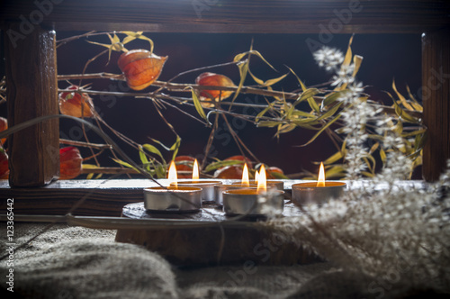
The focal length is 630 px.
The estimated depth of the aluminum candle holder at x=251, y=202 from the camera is 39.3 cm.
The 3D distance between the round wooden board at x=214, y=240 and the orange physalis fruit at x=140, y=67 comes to 20.4 cm.
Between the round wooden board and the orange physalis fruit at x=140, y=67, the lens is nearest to the round wooden board.
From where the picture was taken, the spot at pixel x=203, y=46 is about 71.2 cm away.
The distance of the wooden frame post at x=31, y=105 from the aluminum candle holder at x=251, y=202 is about 20.6 cm.
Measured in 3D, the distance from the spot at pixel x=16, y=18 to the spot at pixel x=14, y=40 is 1.8 cm.
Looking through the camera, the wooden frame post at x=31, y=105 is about 49.2 cm away.
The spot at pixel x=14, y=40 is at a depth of 49.0 cm.
